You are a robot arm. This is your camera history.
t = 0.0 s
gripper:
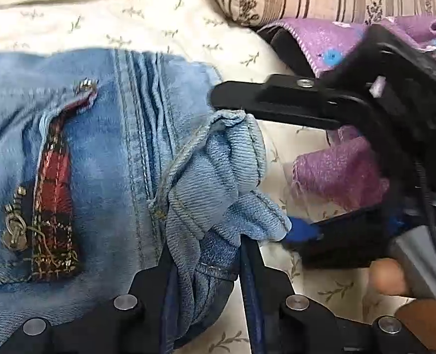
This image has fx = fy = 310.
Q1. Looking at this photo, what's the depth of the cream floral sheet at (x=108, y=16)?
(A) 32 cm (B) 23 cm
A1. B

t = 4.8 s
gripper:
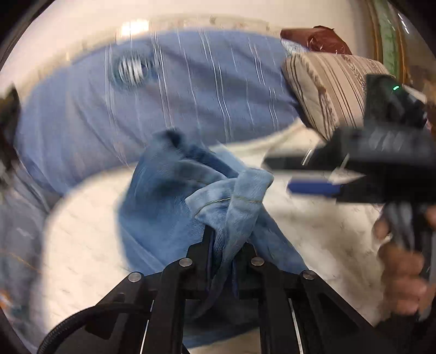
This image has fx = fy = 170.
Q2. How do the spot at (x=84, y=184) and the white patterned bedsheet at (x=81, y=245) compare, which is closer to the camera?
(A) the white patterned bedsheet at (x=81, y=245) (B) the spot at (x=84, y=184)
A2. A

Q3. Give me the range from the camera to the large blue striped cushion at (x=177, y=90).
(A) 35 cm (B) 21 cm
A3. A

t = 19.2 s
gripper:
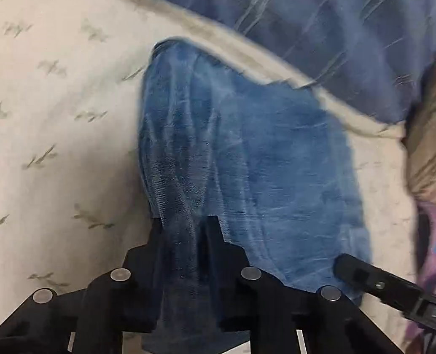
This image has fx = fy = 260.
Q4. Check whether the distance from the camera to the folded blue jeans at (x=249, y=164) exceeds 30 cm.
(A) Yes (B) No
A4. B

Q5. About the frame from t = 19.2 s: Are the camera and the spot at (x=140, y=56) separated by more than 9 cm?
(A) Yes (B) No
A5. A

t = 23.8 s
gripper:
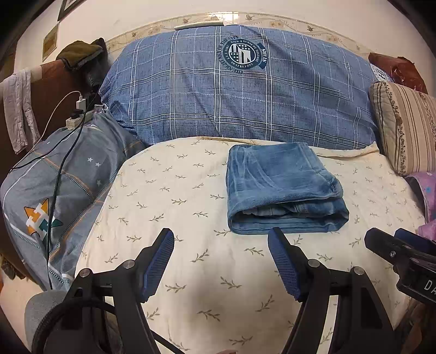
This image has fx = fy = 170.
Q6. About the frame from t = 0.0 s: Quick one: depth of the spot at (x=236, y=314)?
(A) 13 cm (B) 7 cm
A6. A

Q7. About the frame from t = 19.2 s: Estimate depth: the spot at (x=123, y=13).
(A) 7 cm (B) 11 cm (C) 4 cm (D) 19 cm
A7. D

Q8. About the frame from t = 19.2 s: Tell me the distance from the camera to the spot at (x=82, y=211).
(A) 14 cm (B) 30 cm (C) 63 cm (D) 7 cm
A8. A

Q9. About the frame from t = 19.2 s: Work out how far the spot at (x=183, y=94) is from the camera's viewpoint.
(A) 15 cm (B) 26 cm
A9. A

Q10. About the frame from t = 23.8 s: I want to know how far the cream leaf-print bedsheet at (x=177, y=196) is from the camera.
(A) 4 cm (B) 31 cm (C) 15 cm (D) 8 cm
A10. B

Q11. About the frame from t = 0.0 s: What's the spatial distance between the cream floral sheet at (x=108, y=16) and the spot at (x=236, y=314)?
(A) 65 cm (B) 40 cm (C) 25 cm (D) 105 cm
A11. C

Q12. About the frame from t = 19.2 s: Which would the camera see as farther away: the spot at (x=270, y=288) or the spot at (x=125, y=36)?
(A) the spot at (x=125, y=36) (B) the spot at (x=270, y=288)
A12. A

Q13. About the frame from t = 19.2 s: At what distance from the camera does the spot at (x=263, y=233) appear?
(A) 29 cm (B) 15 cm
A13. B

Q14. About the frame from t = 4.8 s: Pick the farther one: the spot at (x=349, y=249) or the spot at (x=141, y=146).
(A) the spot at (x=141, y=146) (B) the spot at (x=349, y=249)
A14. A

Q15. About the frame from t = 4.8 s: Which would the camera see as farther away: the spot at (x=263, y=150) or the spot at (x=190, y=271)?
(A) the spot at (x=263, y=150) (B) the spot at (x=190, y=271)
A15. A

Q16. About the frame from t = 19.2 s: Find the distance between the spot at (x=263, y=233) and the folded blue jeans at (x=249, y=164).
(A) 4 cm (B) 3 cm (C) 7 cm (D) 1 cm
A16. A

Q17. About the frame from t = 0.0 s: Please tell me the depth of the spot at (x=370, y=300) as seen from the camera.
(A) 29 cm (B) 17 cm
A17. B

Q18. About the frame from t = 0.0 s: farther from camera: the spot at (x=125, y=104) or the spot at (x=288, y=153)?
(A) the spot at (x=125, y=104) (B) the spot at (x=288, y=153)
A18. B

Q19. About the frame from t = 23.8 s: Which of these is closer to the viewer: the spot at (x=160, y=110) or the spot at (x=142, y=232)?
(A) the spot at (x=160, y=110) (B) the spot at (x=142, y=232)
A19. B

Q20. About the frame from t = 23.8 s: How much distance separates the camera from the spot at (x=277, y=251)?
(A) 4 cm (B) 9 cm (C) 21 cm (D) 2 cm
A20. B

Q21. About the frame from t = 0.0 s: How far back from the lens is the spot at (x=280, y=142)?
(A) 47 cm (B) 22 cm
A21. B

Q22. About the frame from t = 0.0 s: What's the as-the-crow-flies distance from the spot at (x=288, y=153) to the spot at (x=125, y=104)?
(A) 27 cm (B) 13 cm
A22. B

